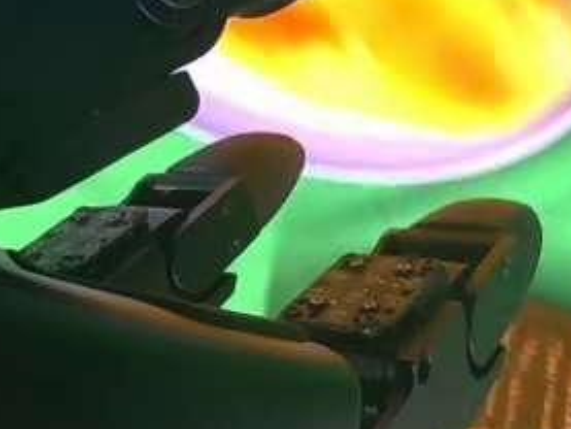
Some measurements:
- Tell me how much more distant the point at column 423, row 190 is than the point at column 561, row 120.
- about 7.9 cm
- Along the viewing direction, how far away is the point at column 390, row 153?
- about 26.5 cm
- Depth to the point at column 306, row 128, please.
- about 27.2 cm
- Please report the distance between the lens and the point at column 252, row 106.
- about 27.3 cm
